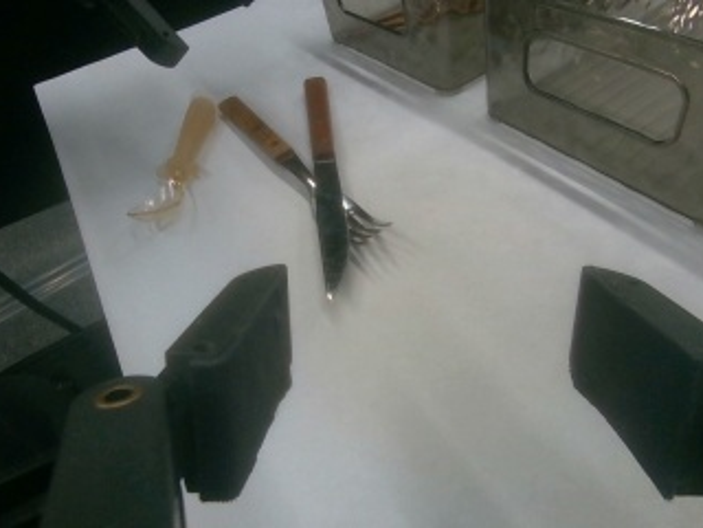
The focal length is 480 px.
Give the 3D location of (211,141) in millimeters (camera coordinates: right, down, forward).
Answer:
(-94, -83, 333)

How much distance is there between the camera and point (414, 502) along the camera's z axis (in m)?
0.157

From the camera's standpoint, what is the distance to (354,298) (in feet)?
0.716

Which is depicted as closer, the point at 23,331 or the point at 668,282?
the point at 668,282

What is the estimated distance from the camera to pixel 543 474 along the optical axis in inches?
6.04

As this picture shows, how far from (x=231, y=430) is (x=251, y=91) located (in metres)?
0.339

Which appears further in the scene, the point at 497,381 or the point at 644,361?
the point at 497,381

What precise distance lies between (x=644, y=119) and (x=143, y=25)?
10.31 inches

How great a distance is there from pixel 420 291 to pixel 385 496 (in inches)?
3.40

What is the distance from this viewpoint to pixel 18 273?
133.6cm

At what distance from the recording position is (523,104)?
0.826ft

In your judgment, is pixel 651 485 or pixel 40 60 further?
pixel 40 60

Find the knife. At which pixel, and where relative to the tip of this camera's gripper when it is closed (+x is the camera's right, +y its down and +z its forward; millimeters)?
[324, 166], offset (-33, -63, 166)

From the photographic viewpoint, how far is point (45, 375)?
375 mm

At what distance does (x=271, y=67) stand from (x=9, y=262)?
1.322 meters

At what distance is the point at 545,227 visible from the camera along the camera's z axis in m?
0.220

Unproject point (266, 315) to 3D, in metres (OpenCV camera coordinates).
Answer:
(-0.015, 0.009, 0.088)

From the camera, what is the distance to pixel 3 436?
23.3 centimetres
